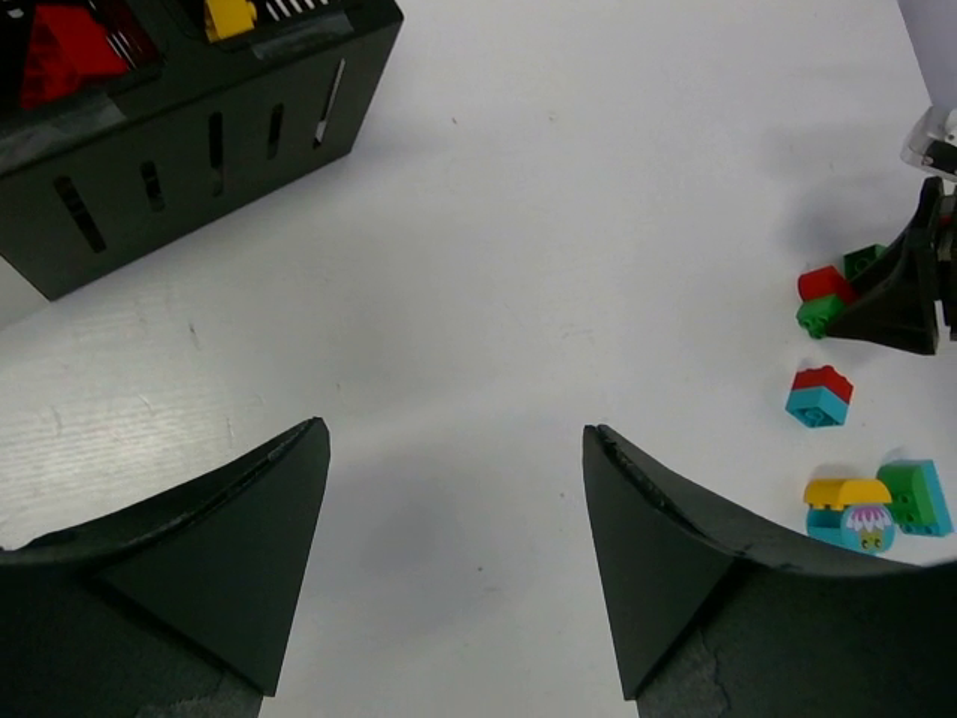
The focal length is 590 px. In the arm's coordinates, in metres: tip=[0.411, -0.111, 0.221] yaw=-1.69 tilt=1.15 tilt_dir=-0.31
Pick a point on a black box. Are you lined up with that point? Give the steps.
Black box: at (180, 150)
Going straight down, the gripper lands at: (328, 468)
Offset right in the picture ≈ -0.085 m
Offset up in the picture ≈ 0.124 m
Picture right, in the arm's axes = (cos(yaw), sin(yaw)) = (cos(-1.69), sin(-1.69)) = (-0.119, -0.993)
Picture up, in the arm's axes = (-sin(yaw), cos(yaw)) = (0.993, -0.119)
Move = offset right × picture right + offset up × picture up = -0.085 × (-0.119, -0.993) + 0.124 × (0.993, -0.119) = (0.133, 0.070) m
Goal = tip + move = (0.411, -0.111) + (0.133, 0.070) = (0.544, -0.041) m
Distance to move = √(0.133² + 0.070²) = 0.150 m
Lined up (within 0.02 m)? 0.150 ≥ 0.02, so no
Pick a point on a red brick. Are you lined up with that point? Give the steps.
Red brick: at (68, 53)
Going straight down, the gripper lands at: (328, 468)
Offset right in the picture ≈ -0.131 m
Offset up in the picture ≈ 0.161 m
Picture right, in the arm's axes = (cos(yaw), sin(yaw)) = (cos(-1.69), sin(-1.69)) = (-0.119, -0.993)
Picture up, in the arm's axes = (-sin(yaw), cos(yaw)) = (0.993, -0.119)
Move = offset right × picture right + offset up × picture up = -0.131 × (-0.119, -0.993) + 0.161 × (0.993, -0.119) = (0.175, 0.111) m
Goal = tip + move = (0.411, -0.111) + (0.175, 0.111) = (0.586, 0.000) m
Distance to move = √(0.175² + 0.111²) = 0.207 m
Lined up (within 0.02 m)? 0.207 ≥ 0.02, so no
